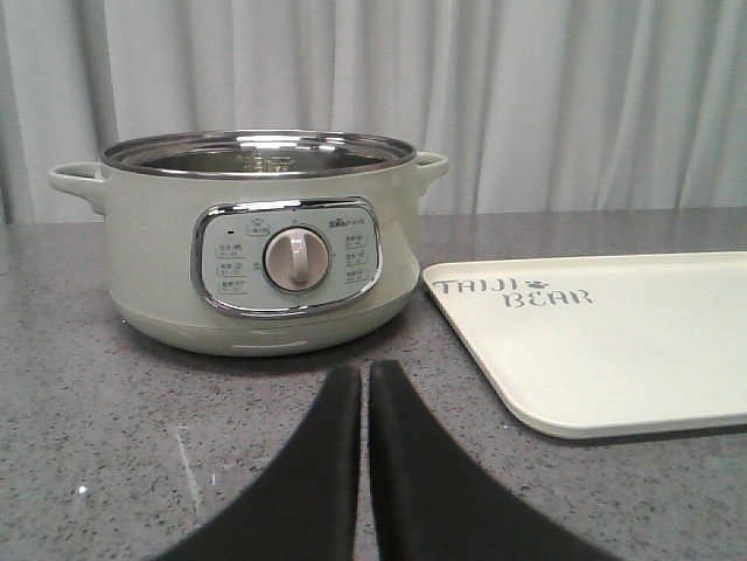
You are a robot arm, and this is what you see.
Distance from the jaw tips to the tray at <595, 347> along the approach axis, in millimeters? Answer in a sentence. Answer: The forward offset of the tray at <595, 347> from the gripper's fingertips along the gripper's axis is 261 mm.
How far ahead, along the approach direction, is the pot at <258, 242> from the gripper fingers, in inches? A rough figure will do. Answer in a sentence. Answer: The axial distance from the jaws to the pot at <258, 242> is 9 in.
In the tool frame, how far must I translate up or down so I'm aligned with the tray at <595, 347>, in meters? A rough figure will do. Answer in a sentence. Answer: The gripper's vertical error to the tray at <595, 347>, expressed in its own frame, is 0.15 m down.
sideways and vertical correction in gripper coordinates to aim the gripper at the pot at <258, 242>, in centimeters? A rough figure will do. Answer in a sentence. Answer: Aligning the claw with the pot at <258, 242> in the tool frame takes 6 cm to the left and 5 cm down.
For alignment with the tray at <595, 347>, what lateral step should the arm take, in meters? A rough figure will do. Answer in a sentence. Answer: The left/right gap between the gripper fingers and the tray at <595, 347> measures 0.17 m to the right.
